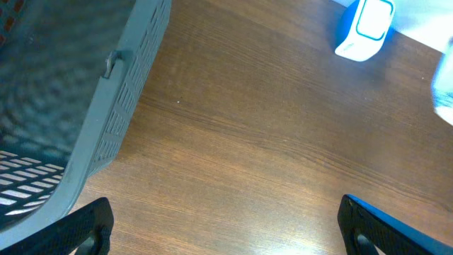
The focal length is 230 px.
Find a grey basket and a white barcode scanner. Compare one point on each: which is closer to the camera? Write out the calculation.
Grey basket: at (66, 113), depth: about 42.5 cm
White barcode scanner: at (367, 18), depth: about 51.2 cm
Comparison: 42.5 < 51.2
Closer to the camera: grey basket
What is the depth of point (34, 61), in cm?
42.5
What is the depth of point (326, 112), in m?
0.55
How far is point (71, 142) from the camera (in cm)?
42.0
